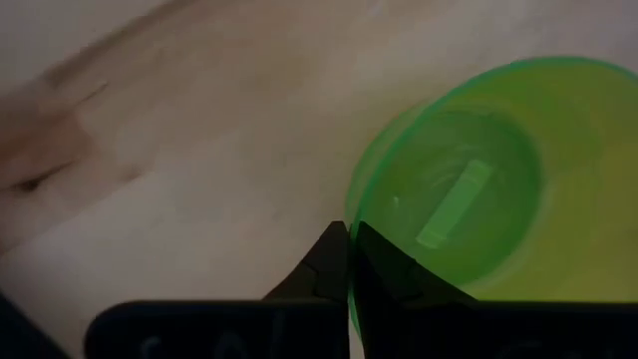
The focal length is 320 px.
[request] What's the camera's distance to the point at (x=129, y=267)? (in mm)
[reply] 142 mm
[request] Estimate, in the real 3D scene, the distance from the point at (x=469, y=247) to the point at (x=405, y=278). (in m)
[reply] 0.101 m
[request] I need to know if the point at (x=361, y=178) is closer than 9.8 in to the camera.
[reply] Yes
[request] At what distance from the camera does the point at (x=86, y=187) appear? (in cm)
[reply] 12.8 cm
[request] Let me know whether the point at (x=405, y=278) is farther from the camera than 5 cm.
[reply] Yes
